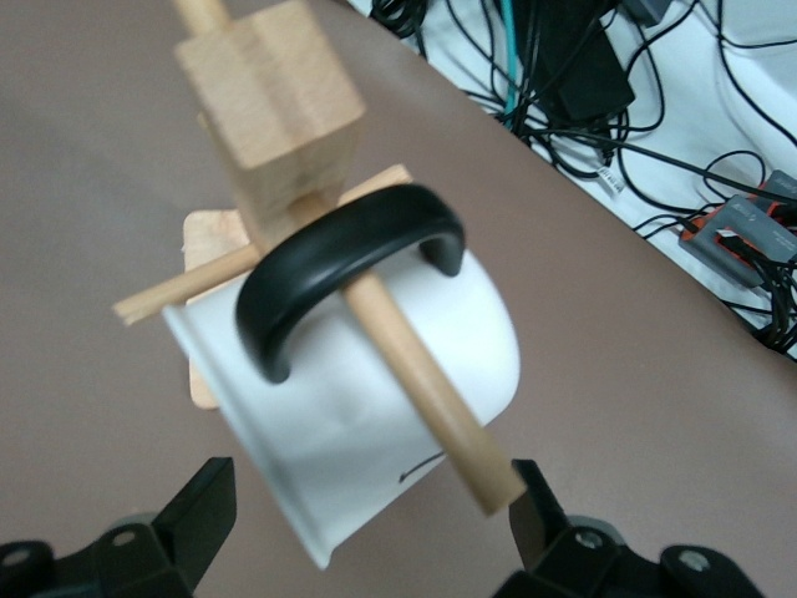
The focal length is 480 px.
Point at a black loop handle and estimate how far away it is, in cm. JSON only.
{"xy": [350, 239], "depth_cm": 10.1}
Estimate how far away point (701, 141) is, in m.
0.54
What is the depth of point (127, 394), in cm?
37.9
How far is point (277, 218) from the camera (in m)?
0.12
